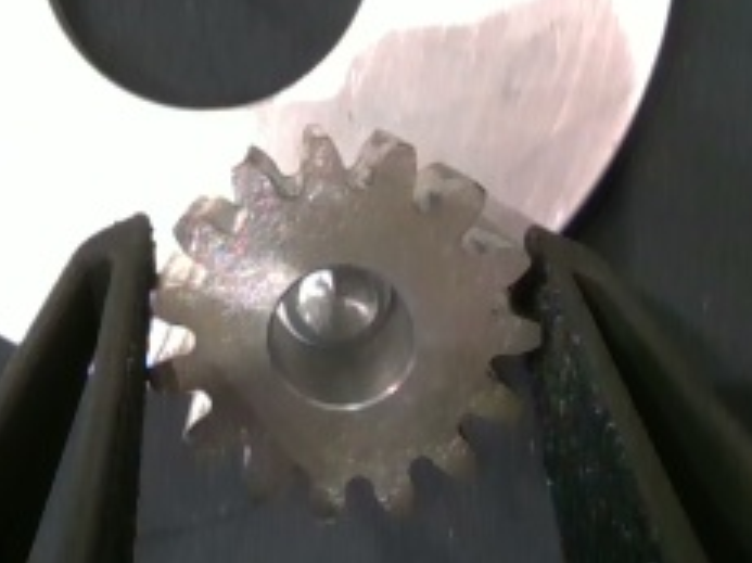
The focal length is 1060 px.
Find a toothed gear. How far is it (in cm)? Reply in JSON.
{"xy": [343, 323], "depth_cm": 11.5}
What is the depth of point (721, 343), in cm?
16.8
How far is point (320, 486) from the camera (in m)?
0.112
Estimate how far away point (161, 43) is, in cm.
16.5
